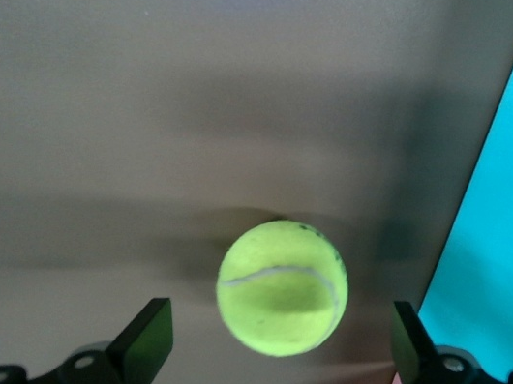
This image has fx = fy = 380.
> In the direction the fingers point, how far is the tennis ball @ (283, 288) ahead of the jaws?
0.7 centimetres
